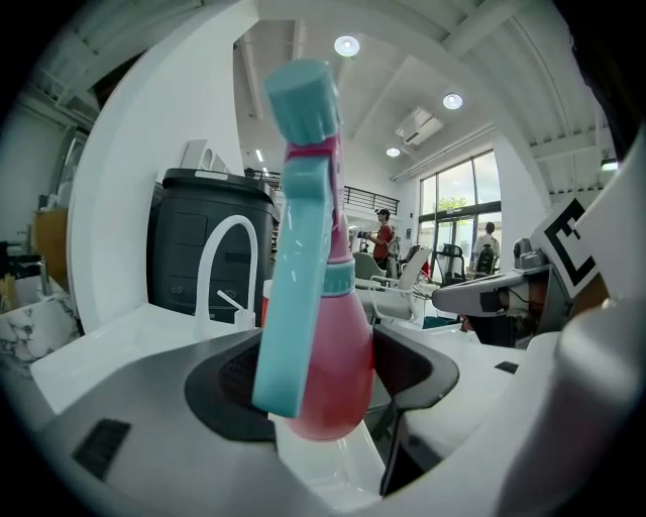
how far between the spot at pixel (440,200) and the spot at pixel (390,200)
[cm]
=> 226 cm
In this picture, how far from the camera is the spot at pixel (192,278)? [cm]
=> 50 cm
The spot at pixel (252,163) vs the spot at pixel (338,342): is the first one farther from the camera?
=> yes
